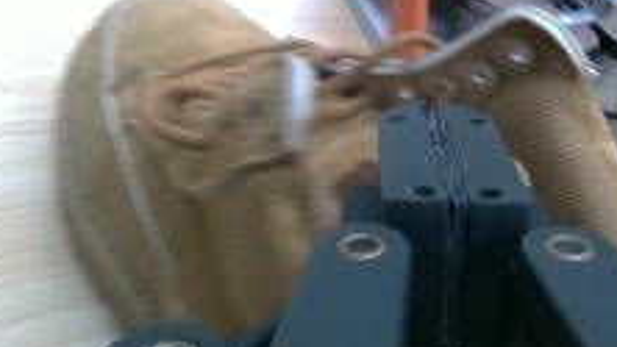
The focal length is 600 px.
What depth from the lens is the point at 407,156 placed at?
9.7 cm

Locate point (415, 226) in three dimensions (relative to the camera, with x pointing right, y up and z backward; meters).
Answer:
(0.016, -0.008, -0.085)

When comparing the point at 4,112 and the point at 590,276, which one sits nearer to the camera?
the point at 590,276

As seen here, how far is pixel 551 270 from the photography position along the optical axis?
0.069 meters

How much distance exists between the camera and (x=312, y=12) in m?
0.394

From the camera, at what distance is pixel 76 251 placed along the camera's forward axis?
250 millimetres

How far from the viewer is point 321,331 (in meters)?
0.063

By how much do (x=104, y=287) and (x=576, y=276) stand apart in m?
0.200

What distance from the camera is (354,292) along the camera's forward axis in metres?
0.068

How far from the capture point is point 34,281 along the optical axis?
0.240 m

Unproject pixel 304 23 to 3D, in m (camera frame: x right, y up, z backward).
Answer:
(-0.001, 0.095, -0.384)

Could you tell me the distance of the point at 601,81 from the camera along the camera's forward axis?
0.348 metres

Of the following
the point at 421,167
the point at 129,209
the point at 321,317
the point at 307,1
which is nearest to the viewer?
the point at 321,317

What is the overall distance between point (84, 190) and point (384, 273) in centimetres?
17.0

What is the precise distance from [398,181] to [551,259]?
26mm

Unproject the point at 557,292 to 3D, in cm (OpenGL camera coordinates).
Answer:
(2.8, -1.4, -6.5)

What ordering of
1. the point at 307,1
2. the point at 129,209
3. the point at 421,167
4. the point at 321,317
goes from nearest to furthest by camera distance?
1. the point at 321,317
2. the point at 421,167
3. the point at 129,209
4. the point at 307,1

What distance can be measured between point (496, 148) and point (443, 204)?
2.1 centimetres

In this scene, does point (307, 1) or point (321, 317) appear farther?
point (307, 1)

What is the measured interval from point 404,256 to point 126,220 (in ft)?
0.483

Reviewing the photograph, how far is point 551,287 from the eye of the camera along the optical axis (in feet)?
0.216

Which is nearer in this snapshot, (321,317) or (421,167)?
(321,317)
